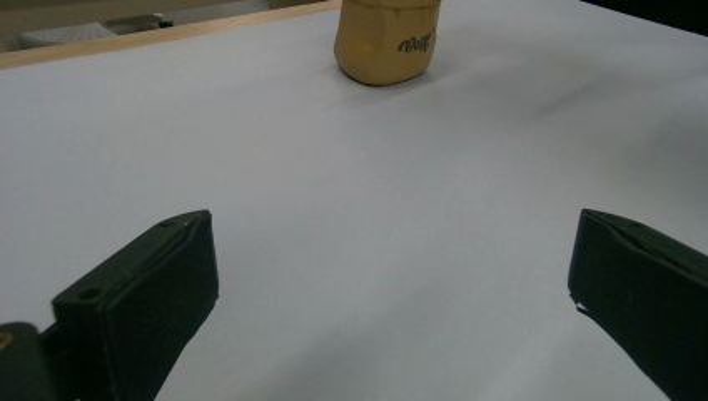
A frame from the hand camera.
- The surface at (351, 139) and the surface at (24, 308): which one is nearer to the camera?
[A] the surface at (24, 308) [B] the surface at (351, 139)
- A
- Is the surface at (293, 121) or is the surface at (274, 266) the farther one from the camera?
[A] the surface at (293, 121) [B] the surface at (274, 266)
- A
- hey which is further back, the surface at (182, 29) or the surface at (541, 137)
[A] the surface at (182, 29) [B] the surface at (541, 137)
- A
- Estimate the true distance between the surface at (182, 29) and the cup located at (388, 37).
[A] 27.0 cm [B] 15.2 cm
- A
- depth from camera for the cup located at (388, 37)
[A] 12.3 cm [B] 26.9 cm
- B
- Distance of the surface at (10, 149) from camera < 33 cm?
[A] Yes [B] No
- A
